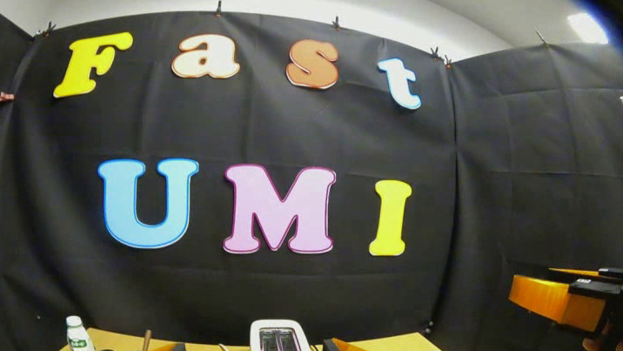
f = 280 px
Please compute the straight-line distance between the surface at [172, 232] and the surface at [20, 188]. -> ~64.7 cm
From the camera's point of view, is the surface at [172, 232] or the surface at [456, 290] farther away? -> the surface at [456, 290]
Work out how far the surface at [164, 340] is from the camera's viewpoint. -> ~71.7 cm
Need depth of the surface at [486, 222] from the camera. -> ~100.8 cm
Say how far the surface at [230, 307] is from the surface at [456, 290]. -> ~94.9 cm
In three-dimensional space, how far apart are the surface at [52, 149] and the surface at [164, 340]? -> ~87.9 cm
How far does the surface at [20, 188] lie from the point of view of this shot? -> ~59.5 cm
